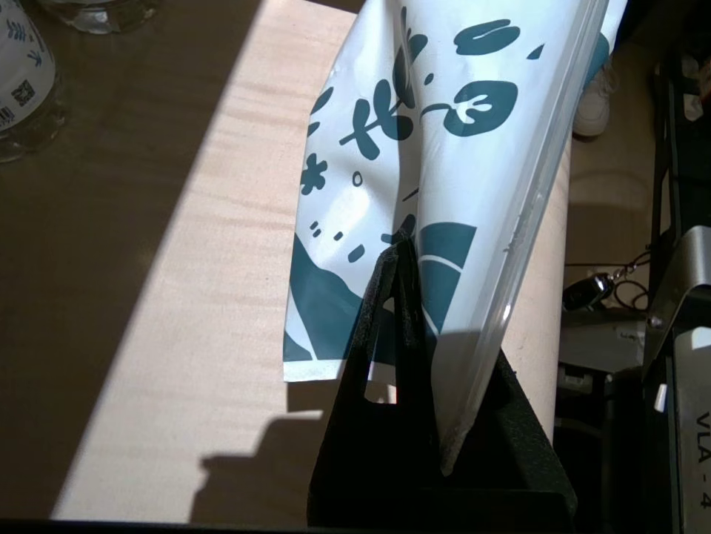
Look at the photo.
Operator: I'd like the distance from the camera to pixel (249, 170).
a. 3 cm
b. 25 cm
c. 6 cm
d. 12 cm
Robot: b
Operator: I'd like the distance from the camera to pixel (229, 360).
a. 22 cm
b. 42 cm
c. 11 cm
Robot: a
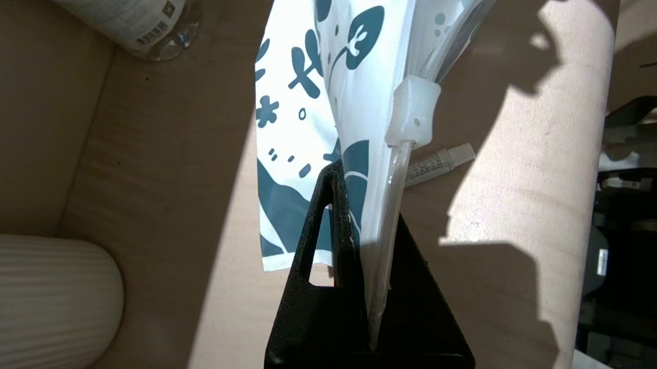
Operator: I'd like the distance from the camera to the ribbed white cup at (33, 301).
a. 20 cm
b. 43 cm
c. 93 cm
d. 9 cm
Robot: a
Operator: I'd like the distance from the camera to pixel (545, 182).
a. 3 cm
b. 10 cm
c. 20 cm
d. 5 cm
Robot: c
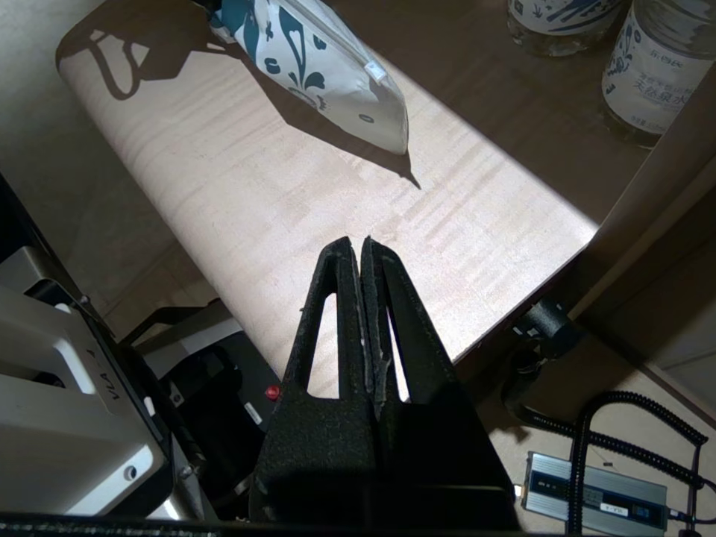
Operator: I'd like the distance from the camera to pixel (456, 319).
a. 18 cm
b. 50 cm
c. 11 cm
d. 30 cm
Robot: d
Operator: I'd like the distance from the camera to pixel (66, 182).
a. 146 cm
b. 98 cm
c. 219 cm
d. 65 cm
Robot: a
